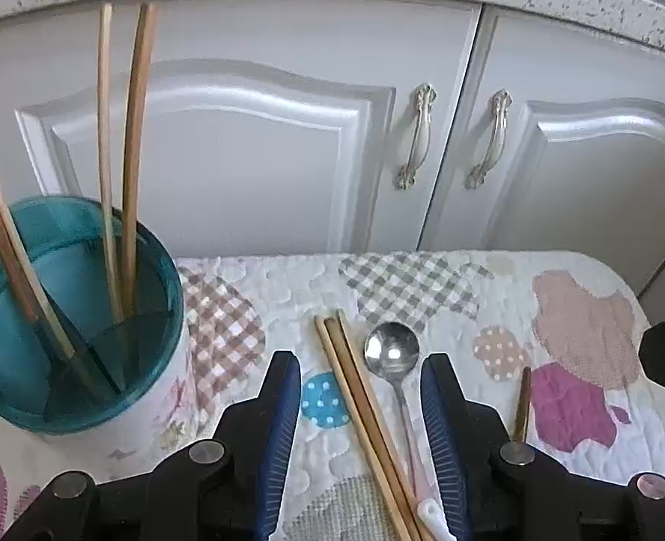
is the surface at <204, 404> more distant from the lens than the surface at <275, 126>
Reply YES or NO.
NO
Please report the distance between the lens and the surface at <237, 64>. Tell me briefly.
I'd say 319 mm.
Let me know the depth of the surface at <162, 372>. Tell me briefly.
Somewhere near 187 mm.
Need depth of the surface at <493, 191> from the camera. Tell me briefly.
About 450 mm from the camera.
